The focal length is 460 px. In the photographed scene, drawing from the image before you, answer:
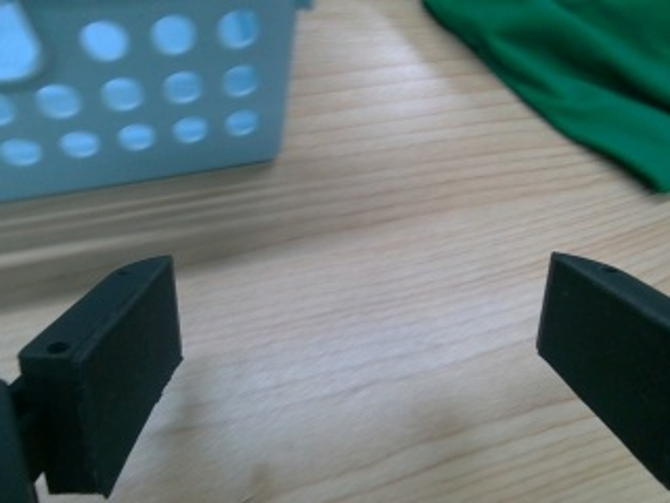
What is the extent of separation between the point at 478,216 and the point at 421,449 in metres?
0.08

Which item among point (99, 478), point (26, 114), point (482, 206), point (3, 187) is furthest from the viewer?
point (482, 206)

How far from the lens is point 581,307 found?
0.08 meters

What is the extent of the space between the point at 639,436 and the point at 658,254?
11.8 centimetres

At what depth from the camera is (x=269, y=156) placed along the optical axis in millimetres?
154

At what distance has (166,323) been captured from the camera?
90 millimetres

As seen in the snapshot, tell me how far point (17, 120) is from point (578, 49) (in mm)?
204

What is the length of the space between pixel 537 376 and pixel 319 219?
81 mm

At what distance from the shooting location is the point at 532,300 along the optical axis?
14.6 cm

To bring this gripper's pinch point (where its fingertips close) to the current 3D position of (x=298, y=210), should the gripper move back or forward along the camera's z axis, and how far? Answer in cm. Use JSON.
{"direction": "forward", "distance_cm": 3.7}

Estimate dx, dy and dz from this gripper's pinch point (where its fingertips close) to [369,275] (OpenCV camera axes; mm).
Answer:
(7, 0, 29)

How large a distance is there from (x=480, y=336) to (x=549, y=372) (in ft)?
0.07

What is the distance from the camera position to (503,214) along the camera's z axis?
162 millimetres

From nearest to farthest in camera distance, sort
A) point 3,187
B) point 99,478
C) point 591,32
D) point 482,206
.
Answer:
point 99,478
point 3,187
point 482,206
point 591,32

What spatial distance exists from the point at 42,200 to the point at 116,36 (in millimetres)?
67

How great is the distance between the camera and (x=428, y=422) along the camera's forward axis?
12.3 cm

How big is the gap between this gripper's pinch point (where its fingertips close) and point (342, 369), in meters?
0.03

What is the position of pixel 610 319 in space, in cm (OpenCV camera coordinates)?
(4.4, 1.1, 7.4)

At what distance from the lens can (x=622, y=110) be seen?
18.9 cm

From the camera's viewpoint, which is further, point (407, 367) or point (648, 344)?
point (407, 367)

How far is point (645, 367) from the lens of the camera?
68mm

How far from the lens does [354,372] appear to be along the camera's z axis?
5.00 inches

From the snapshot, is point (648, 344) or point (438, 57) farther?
point (438, 57)

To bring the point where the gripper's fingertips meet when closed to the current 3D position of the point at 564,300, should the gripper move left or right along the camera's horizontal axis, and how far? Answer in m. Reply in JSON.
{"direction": "right", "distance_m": 0.038}

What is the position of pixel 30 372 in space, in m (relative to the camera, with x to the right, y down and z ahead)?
(-0.043, 0.017, 0.061)

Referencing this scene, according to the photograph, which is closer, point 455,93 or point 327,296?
point 327,296

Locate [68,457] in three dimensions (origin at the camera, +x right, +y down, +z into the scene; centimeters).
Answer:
(-3.9, 3.0, 6.4)
